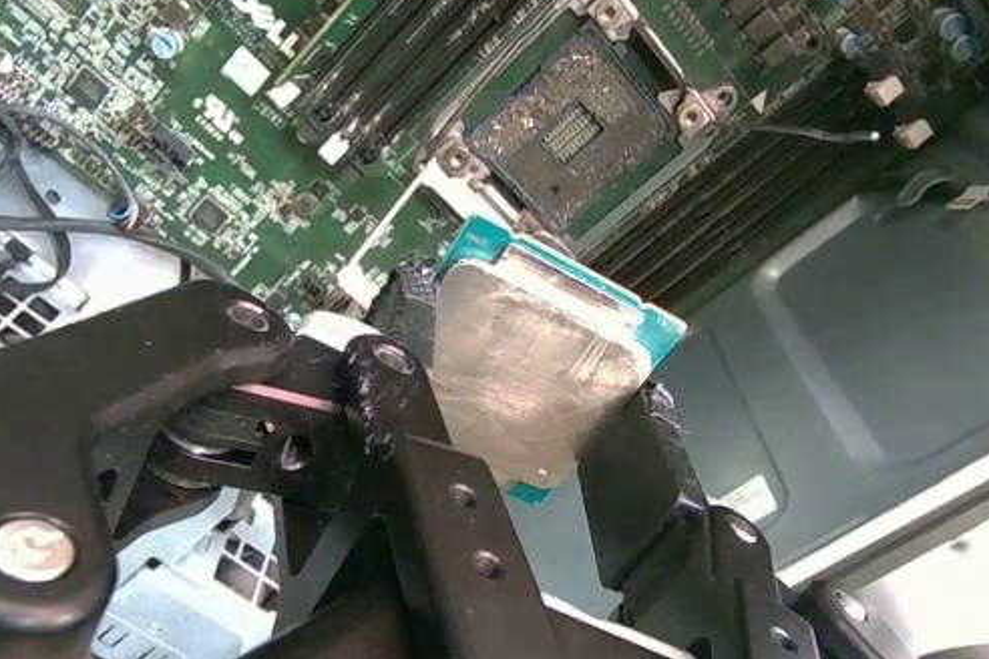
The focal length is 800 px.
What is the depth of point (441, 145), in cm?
28.6
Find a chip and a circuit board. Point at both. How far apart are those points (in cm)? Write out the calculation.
Chip: pixel (581, 123), depth: about 28.4 cm
Circuit board: pixel (228, 43), depth: about 27.2 cm
Offset in the image plane: about 12.5 cm
Depth offset = 28.4 - 27.2 = 1.2 cm
Total distance = sqrt(offset in the image plane^2 + depth offset^2) = sqrt(12.5^2 + 1.2^2) = 12.6 cm
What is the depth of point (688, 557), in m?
0.11
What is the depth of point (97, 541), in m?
0.07
